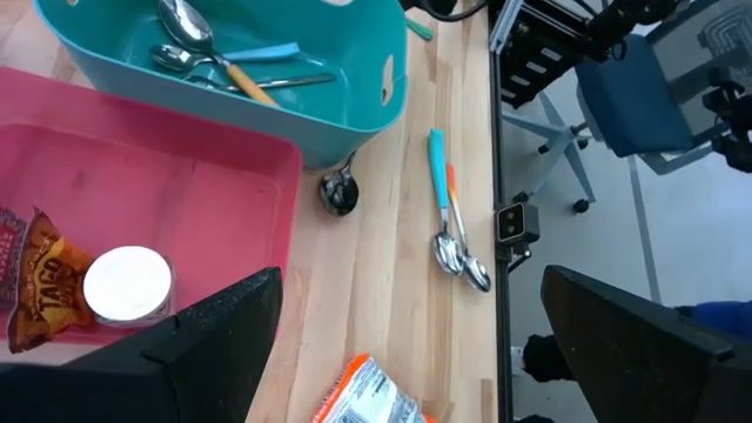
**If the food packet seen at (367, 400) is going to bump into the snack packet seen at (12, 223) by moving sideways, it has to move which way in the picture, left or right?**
left

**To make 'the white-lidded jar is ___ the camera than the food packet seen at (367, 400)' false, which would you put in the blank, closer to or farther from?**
farther from

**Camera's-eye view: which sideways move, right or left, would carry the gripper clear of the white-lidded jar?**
right

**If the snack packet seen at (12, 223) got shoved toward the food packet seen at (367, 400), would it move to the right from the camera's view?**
yes

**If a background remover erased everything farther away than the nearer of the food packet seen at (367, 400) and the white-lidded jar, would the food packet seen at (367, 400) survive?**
no

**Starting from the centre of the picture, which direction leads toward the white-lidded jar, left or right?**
left

